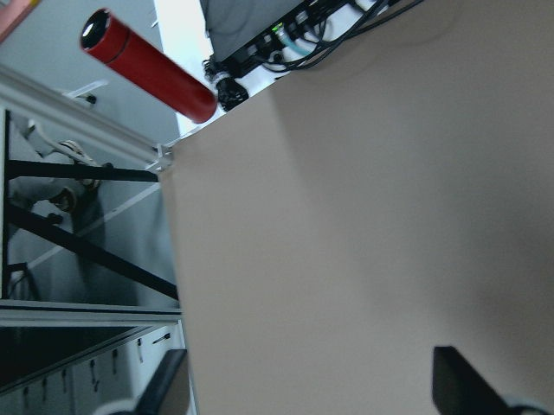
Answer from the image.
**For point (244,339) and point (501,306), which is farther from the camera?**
point (244,339)

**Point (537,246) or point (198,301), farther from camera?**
point (198,301)

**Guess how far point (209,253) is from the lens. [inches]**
22.1

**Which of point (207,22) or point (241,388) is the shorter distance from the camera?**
point (241,388)

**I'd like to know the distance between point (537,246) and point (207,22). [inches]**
20.1

